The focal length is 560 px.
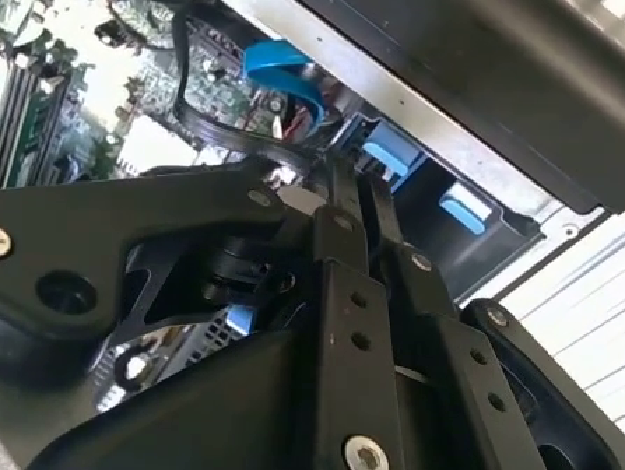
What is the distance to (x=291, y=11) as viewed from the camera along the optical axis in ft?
0.478

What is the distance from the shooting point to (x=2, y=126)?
40.0 centimetres

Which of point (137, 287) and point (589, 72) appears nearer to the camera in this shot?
point (137, 287)

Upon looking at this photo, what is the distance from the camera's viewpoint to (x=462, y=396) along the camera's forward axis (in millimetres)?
84

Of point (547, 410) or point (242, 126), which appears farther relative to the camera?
point (242, 126)

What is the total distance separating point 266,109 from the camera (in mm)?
333

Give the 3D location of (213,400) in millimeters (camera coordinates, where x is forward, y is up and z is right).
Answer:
(73, -21, -13)

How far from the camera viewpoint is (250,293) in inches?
4.64

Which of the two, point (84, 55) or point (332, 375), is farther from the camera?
point (84, 55)

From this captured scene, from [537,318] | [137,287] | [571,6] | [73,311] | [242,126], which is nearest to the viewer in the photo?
[73,311]

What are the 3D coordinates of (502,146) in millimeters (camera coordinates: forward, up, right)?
(149, 24, 52)

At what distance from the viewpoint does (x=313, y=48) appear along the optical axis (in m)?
0.149

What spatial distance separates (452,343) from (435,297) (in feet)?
0.073

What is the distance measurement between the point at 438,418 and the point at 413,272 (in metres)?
0.040

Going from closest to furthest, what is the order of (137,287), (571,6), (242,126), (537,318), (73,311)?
(73,311)
(137,287)
(571,6)
(242,126)
(537,318)

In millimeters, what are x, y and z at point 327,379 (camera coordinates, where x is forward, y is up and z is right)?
(75, -19, 2)

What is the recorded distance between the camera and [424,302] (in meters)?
0.113

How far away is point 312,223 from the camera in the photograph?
0.398ft

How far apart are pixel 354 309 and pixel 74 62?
1.103 ft

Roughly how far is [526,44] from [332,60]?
0.051 meters

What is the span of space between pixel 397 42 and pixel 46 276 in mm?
104

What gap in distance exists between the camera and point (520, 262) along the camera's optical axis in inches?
6.70

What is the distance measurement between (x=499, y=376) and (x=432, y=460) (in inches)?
0.83
